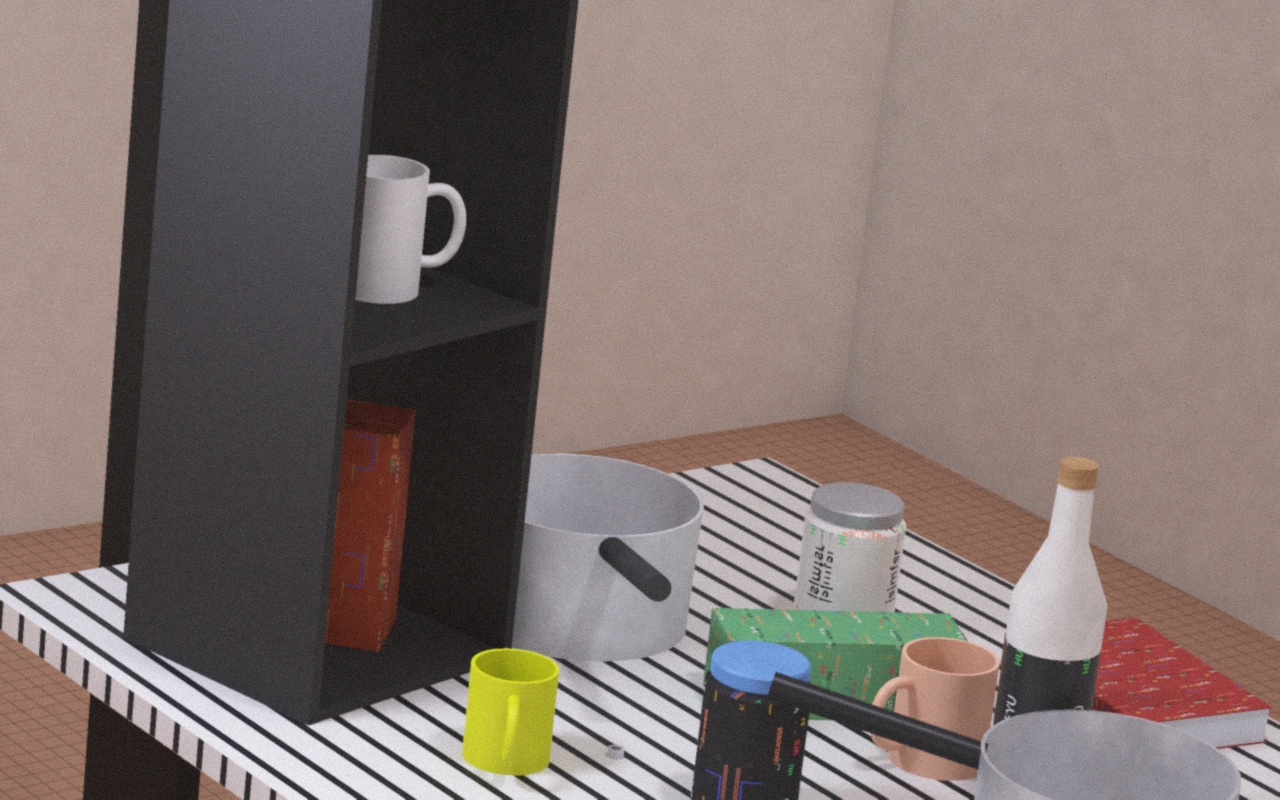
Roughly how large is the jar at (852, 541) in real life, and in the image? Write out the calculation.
Real span ≈ 11.3 cm
Endpoints: (844, 610), (860, 484)
Apparent span = √((860 − 844)² + (610 − 484)²) = 127 px
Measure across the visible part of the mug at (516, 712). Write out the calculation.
Real span ≈ 6.8 cm
Endpoints: (467, 707), (553, 716)
Apparent span = √((553 − 467)² + (716 − 707)²) = 86 px
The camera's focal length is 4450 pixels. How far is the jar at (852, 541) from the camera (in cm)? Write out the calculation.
Depth = focal length × real span ÷ apparent span = 4450 × 11.3 ÷ 127 = 395.9 cm
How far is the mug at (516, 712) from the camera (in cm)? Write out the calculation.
Depth = focal length × real span ÷ apparent span = 4450 × 6.8 ÷ 86 = 351.9 cm
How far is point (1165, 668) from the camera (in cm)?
381.2
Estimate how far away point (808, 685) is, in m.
3.407
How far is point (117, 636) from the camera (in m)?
3.719
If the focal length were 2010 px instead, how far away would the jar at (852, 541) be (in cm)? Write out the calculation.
Depth = focal length × real span ÷ apparent span = 2010 × 11.3 ÷ 127 = 178.8 cm
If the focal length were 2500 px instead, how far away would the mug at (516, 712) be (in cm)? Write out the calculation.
Depth = focal length × real span ÷ apparent span = 2500 × 6.8 ÷ 86 = 197.7 cm
